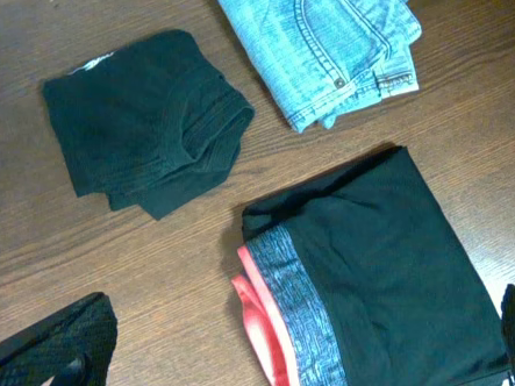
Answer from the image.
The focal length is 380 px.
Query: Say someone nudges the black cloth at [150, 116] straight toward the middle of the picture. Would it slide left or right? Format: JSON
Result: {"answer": "right"}
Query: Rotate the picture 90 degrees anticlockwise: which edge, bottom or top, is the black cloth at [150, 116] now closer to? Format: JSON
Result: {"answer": "bottom"}
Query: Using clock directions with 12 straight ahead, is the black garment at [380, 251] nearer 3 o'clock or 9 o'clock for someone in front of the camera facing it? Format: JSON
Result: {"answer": "9 o'clock"}
